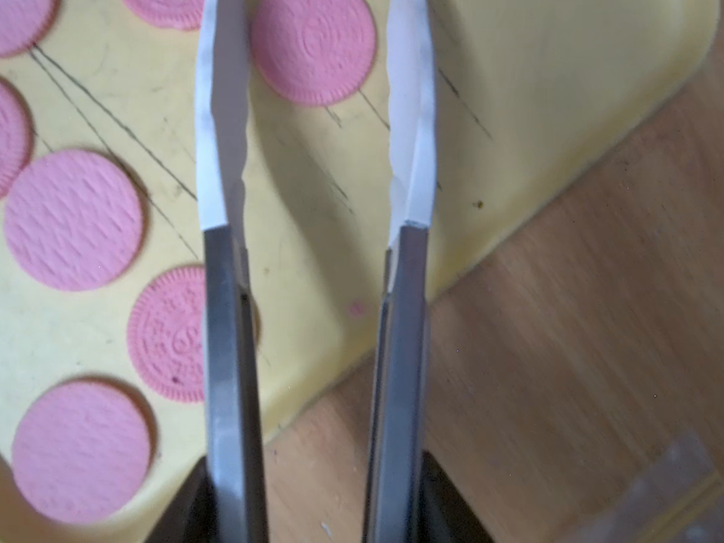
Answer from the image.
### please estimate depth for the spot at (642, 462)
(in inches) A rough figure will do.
7 in

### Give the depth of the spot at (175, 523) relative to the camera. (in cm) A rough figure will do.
7 cm

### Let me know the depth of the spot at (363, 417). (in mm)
157 mm

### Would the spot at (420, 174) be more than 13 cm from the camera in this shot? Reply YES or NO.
NO

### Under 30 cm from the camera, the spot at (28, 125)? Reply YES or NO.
YES

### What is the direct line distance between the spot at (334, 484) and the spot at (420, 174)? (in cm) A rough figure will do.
11 cm

